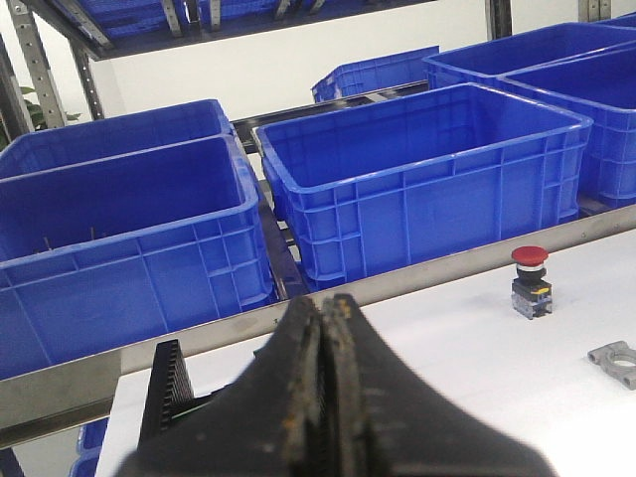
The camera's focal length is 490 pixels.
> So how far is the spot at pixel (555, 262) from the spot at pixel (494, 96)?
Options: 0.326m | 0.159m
0.326m
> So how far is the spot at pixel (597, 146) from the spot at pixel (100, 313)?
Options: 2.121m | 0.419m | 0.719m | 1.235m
0.719m
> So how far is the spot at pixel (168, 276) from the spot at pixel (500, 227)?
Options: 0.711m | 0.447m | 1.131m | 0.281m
0.447m
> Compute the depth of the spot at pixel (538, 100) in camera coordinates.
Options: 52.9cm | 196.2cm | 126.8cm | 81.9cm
81.9cm
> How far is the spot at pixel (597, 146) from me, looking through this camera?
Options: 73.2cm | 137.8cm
73.2cm
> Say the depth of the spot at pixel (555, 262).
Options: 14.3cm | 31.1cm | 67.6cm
67.6cm
